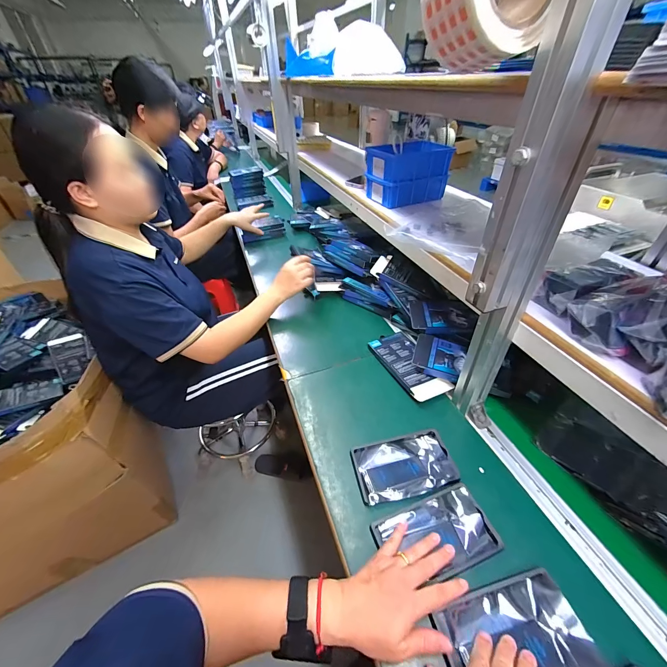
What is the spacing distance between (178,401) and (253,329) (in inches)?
12.43

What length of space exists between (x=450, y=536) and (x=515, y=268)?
375mm

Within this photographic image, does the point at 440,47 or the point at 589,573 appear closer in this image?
the point at 440,47

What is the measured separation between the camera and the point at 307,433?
55.4 cm

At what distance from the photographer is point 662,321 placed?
0.311 m

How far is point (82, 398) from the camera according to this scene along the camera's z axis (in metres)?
0.733

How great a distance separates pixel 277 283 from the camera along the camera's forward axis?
2.570ft

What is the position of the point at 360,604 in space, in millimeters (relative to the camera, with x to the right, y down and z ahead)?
(30, 304, 339)

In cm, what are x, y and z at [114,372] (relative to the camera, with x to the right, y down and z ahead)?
(-58.9, 10.4, 81.2)

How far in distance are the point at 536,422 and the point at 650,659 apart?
0.985ft

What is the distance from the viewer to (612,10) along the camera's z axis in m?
0.232

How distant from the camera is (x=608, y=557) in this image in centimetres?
40.2

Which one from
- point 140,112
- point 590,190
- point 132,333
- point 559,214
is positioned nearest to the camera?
point 559,214

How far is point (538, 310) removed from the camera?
17.55 inches

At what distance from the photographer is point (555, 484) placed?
1.584 ft

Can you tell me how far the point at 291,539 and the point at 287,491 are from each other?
0.511ft

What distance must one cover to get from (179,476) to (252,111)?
7.229 feet

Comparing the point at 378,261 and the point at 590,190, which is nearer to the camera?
the point at 378,261

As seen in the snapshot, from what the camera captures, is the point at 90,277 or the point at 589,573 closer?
the point at 589,573

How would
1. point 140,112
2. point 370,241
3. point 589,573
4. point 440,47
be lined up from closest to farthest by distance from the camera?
point 440,47
point 589,573
point 370,241
point 140,112

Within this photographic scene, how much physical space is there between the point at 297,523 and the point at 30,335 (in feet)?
3.646

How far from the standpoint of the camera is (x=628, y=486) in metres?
0.455

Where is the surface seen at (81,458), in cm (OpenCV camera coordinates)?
(-61.8, 30.6, 74.1)
